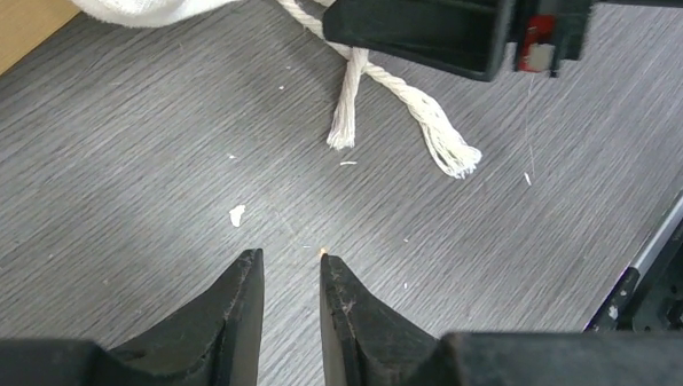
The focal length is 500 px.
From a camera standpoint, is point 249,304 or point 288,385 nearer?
point 249,304

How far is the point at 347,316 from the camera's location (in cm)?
9.3

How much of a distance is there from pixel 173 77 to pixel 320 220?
0.097 meters

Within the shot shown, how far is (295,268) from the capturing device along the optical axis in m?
0.235

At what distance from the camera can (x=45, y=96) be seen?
195 mm

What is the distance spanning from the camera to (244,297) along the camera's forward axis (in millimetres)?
103

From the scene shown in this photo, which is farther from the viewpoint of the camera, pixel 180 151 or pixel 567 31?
pixel 180 151

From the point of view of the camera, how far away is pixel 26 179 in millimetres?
187

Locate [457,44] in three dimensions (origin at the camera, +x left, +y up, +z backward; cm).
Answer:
(-4.4, 5.7, -19.4)

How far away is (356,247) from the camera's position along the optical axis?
0.252 meters

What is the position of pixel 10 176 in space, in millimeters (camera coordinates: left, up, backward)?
(131, 6, -185)

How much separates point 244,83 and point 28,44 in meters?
0.099

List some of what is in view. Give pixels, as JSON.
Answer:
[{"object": "cord", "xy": [426, 126]}]

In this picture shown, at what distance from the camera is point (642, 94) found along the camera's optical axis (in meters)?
0.381

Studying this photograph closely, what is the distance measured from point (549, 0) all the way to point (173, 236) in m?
0.168

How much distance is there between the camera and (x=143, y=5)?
133 millimetres

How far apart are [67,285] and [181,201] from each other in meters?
0.058

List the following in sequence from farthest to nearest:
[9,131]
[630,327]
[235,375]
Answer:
[630,327] > [9,131] > [235,375]
